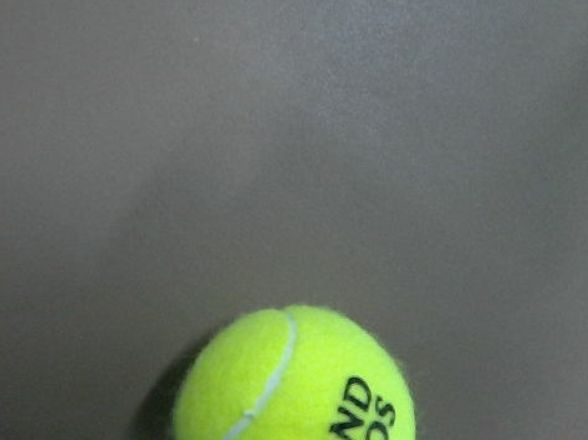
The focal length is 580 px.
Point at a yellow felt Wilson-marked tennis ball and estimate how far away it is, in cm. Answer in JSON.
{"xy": [292, 384], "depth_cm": 15.1}
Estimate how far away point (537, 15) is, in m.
0.225
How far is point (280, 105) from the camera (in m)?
0.213
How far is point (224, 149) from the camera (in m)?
0.210
